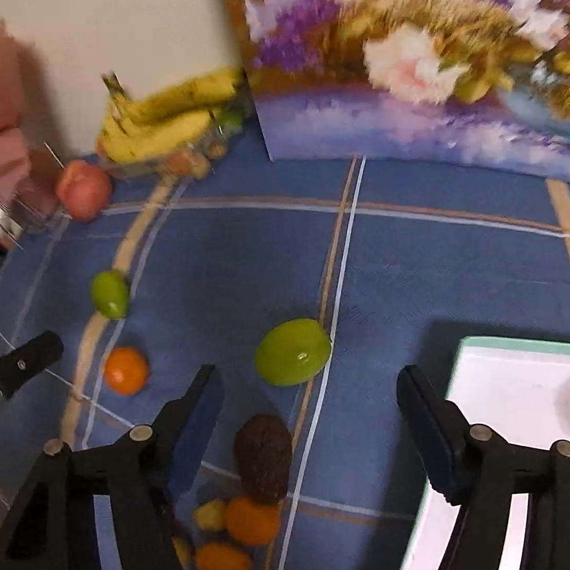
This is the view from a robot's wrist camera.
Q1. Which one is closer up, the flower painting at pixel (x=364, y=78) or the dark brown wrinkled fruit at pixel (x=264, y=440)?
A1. dark brown wrinkled fruit

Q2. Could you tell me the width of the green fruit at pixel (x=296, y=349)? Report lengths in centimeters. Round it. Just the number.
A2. 5

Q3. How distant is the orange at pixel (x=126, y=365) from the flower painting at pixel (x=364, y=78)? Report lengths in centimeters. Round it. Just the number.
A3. 31

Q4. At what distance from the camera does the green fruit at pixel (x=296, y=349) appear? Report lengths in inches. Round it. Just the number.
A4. 7

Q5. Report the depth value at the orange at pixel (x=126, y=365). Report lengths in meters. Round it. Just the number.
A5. 0.21

